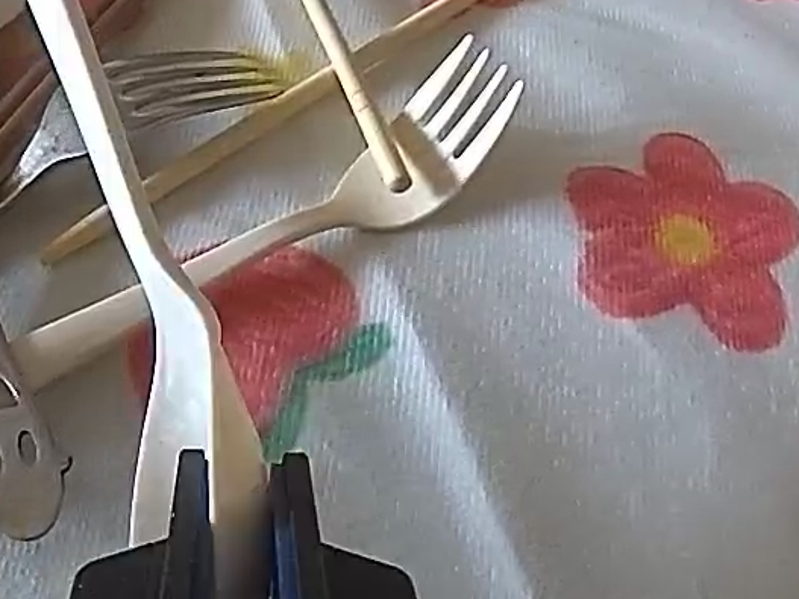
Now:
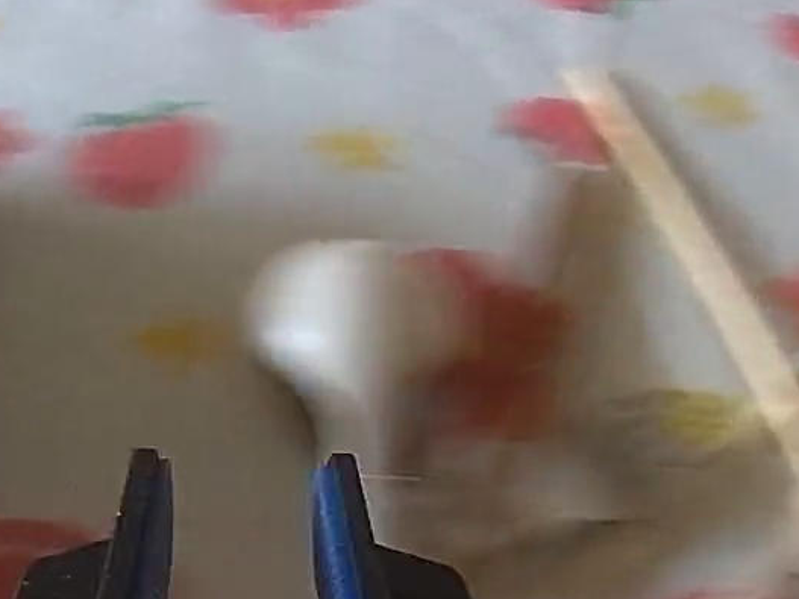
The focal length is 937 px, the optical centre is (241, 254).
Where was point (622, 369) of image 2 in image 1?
[187, 43]
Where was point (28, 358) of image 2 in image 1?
out of view
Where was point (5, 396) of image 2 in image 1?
out of view
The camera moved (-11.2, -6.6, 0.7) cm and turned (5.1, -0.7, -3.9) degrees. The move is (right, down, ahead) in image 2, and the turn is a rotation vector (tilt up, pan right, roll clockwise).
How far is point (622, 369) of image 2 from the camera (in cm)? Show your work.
In image 1: (187, 43)
Lens distortion: too large to triangulate
Depth by eye ≈ 24.0 cm
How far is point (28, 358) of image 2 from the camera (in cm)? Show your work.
In image 1: out of view, so can't triangulate
Depth by eye ≈ 26.4 cm
